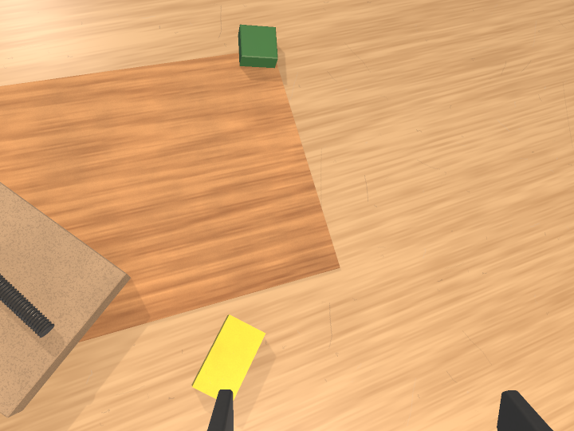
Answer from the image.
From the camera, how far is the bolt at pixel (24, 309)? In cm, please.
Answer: around 30.2cm
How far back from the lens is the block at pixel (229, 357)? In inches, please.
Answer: around 13.7in
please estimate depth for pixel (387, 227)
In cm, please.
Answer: around 42.3cm
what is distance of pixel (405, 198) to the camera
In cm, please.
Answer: around 43.4cm
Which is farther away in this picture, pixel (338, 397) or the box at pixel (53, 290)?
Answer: pixel (338, 397)
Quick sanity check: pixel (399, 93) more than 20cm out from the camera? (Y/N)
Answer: Y
